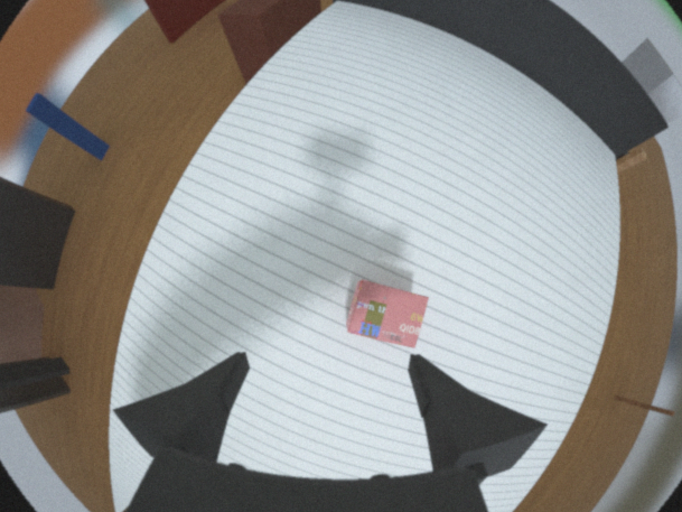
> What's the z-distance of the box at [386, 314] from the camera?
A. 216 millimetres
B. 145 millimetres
A
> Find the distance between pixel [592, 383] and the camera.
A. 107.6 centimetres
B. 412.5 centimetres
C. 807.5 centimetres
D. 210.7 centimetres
A
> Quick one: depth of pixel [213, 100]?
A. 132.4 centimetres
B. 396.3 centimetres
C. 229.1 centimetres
A
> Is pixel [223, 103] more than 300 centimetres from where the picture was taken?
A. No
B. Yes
A
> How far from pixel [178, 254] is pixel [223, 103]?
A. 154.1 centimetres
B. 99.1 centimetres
A
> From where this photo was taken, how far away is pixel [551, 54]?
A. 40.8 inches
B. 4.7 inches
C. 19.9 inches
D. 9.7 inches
D
